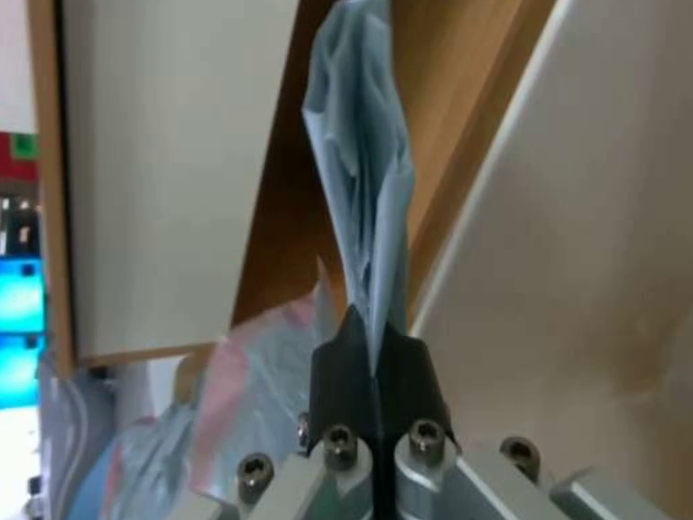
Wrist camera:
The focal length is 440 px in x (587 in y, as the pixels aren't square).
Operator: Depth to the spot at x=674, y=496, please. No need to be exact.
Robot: 35 cm.
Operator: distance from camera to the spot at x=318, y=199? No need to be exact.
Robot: 70 cm.
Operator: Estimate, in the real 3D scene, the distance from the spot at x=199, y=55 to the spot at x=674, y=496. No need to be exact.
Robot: 45 cm.
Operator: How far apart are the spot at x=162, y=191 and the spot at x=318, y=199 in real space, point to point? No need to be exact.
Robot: 35 cm.
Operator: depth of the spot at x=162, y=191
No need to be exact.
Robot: 37 cm.
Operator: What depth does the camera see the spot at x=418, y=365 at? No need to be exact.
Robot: 12 cm.
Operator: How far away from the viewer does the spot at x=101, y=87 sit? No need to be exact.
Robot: 30 cm.
